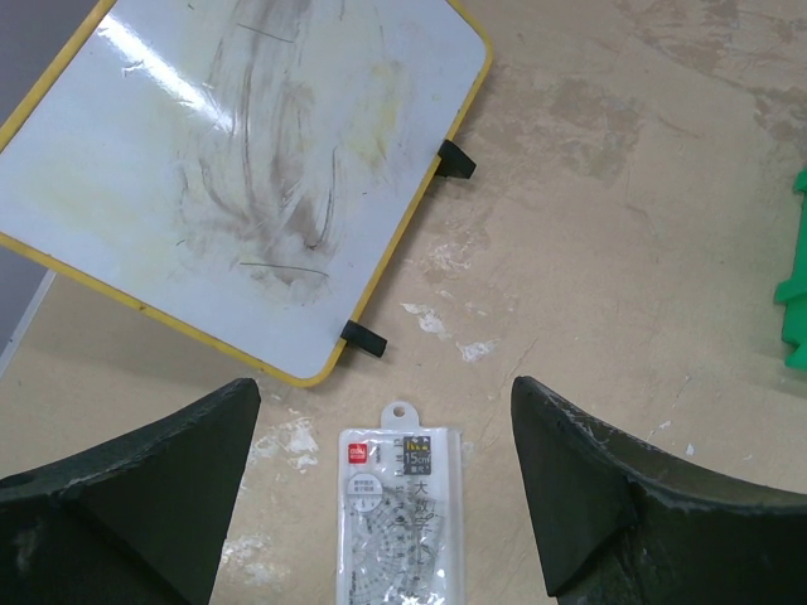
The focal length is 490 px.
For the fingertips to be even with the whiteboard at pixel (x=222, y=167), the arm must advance 17.2 cm.
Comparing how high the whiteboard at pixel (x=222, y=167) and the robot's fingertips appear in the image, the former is higher.
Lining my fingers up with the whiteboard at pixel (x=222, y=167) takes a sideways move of 10.0 cm left.
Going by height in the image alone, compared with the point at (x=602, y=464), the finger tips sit higher.
